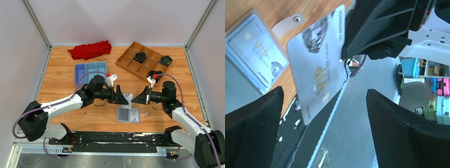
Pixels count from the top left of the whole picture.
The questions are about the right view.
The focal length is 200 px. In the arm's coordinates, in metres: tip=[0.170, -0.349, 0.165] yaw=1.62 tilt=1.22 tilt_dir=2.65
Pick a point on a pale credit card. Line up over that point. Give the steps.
Pale credit card: at (258, 55)
Spot straight below the gripper: (320, 89)
Gap right in the picture ≈ 0.042 m, ignoring height (the point only appears left of the landing spot because of the viewpoint)
Gap up in the picture ≈ 0.039 m
Picture right, in the arm's axes = (cos(yaw), sin(yaw)) = (cos(1.62), sin(1.62)) = (-0.049, 0.999)
Picture up, in the arm's axes = (-sin(yaw), cos(yaw)) = (-0.999, -0.049)
Move = gap right · picture right + gap up · picture up = 0.042 · (-0.049, 0.999) + 0.039 · (-0.999, -0.049) = (-0.041, 0.040) m
Target = tip + move = (0.170, -0.349) + (-0.041, 0.040) = (0.129, -0.309) m
Length of the move = √((-0.041)² + 0.040²) = 0.057 m
Lined up before the move (within 0.02 m)? 0.057 ≥ 0.02, so no
